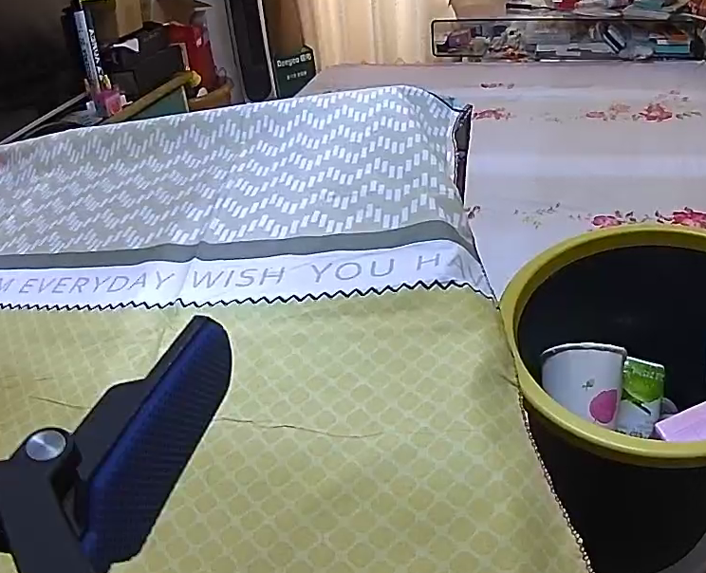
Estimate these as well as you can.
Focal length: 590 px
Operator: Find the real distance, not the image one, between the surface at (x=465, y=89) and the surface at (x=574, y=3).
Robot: ~79.4 centimetres.
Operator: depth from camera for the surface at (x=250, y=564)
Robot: ~22.8 centimetres.
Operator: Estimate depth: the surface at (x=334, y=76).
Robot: ~265.7 centimetres.
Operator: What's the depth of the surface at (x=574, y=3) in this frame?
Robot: ~230.6 centimetres.
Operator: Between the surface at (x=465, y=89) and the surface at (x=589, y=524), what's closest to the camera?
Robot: The surface at (x=589, y=524).
